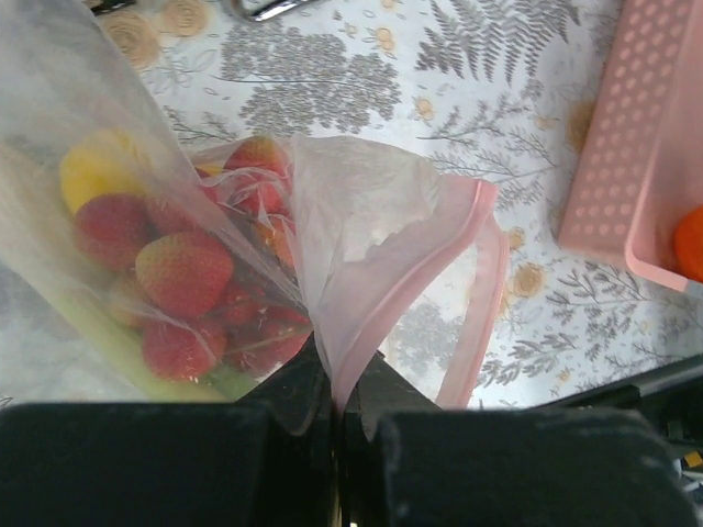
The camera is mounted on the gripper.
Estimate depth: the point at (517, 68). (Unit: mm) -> 385 mm
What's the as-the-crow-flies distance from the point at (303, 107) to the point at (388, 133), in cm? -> 6.7 cm
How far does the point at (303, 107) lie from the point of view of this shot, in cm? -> 34.1 cm
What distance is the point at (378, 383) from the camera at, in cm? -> 9.2 cm
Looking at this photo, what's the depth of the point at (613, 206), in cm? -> 35.4 cm
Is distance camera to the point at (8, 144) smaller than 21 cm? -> No
